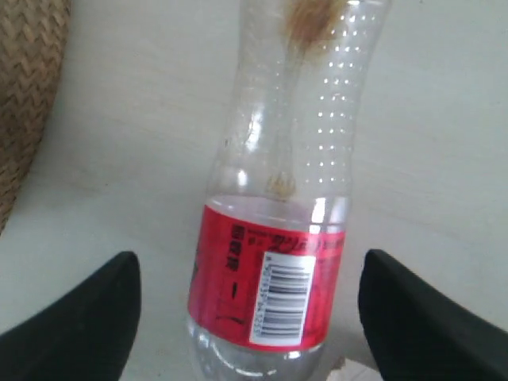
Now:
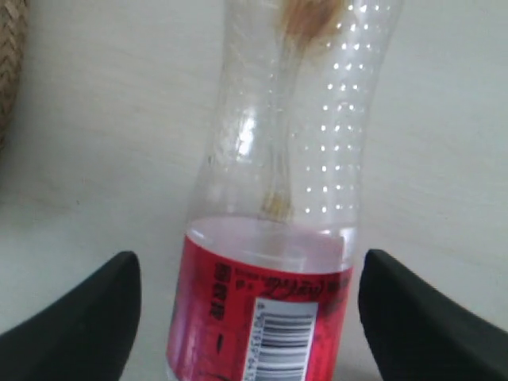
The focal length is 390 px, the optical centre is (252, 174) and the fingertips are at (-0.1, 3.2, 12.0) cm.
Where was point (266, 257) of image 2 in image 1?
[273, 219]
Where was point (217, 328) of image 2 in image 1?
[233, 277]
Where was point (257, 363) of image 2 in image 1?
[265, 306]
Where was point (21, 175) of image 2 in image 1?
[57, 161]
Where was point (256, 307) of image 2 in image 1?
[265, 259]
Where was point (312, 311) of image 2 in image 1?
[310, 264]
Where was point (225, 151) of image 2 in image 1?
[239, 136]
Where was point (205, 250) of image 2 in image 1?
[223, 214]
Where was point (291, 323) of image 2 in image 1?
[293, 273]
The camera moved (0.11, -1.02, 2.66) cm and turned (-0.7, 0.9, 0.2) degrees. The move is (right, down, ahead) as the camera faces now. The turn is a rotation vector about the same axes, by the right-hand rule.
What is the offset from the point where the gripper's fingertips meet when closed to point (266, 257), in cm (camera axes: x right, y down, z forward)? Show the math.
Match in image 1: (273, 219)
Lens distortion: small
Without the rotation = (273, 219) rotated by (0.7, -0.9, -0.2) degrees = (267, 214)
Disparity in y = 214 − 257 = -43 px
Pixels from centre = 214 − 174 = 40 px
Depth = (focal length × move down − pixels from centre × move ahead) ÷ disparity = (390 × (-1.02) − 40 × 2.66) ÷ (-43) = (-397.8 − 106.4) ÷ (-43) = -504.2 ÷ (-43) = 11.7 cm
Right of the camera = (x − centre x) × depth ÷ focal length = (266 − 252) × 11.7 ÷ 390 = 0.4 cm
Down from the camera = (y − centre y) × depth ÷ focal length = (257 − 174) × 11.7 ÷ 390 = 2.5 cm
Offset = (right, down, depth) − fingertips = (0.4, 2.5, 11.7) − (-0.1, 3.2, 12.0) = (0.5, -0.7, -0.3) cm
Would closing now pinch that exact spot? yes
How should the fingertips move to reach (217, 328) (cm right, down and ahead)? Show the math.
Match in image 1: (233, 277)
Lens distortion: small
Without the rotation = (233, 277) rotated by (0.7, -0.9, -0.2) degrees = (227, 272)
Disparity in y = 272 − 328 = -56 px
Pixels from centre = 272 − 174 = 98 px
Depth = (focal length × move down − pixels from centre × move ahead) ÷ disparity = (390 × (-1.02) − 98 × 2.66) ÷ (-56) = (-397.8 − 260.68) ÷ (-56) = -658.48 ÷ (-56) = 11.8 cm
Right of the camera = (x − centre x) × depth ÷ focal length = (217 − 252) × 11.8 ÷ 390 = -1.1 cm
Down from the camera = (y − centre y) × depth ÷ focal length = (328 − 174) × 11.8 ÷ 390 = 4.7 cm
Offset = (right, down, depth) − fingertips = (-1.1, 4.7, 11.8) − (-0.1, 3.2, 12.0) = (-1.0, 1.5, -0.2) cm
Would closing now pinch that exact spot? maybe
